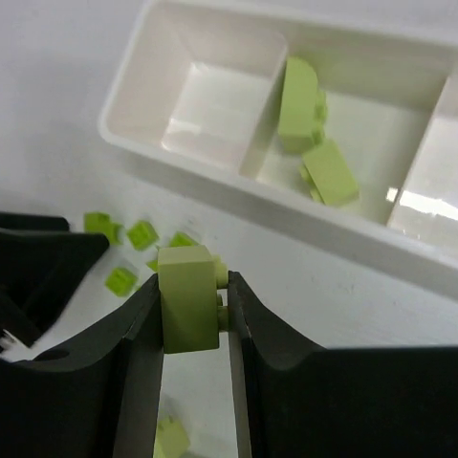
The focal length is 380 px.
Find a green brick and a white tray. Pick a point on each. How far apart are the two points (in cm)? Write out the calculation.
Green brick: pixel (142, 234), depth ≈ 27.2 cm
White tray: pixel (191, 107), depth ≈ 27.5 cm
Offset across the image ≈ 9.9 cm
Depth offset = 27.5 - 27.2 = 0.3 cm
Total distance = √(offset across the image² + depth offset²) = √(9.9² + 0.3²) = 9.9 cm
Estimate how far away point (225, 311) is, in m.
0.131
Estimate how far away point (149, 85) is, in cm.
25.1
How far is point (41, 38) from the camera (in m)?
0.344
